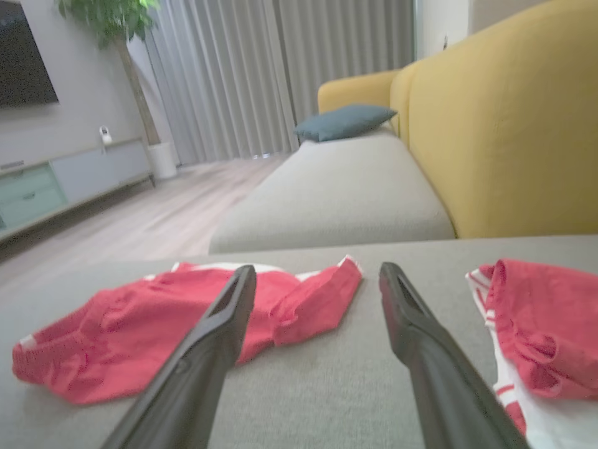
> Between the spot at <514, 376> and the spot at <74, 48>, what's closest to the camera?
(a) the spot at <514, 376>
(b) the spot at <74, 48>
(a) the spot at <514, 376>
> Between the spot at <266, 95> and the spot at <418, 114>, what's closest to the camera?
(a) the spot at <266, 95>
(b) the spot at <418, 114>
(b) the spot at <418, 114>
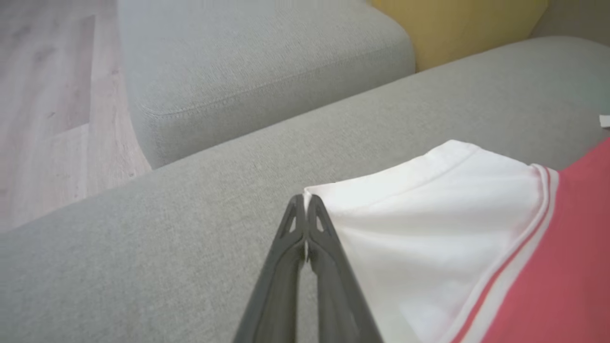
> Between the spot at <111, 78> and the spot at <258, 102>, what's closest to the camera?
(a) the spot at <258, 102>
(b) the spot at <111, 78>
(a) the spot at <258, 102>
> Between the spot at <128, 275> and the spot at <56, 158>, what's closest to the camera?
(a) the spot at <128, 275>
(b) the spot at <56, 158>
(a) the spot at <128, 275>
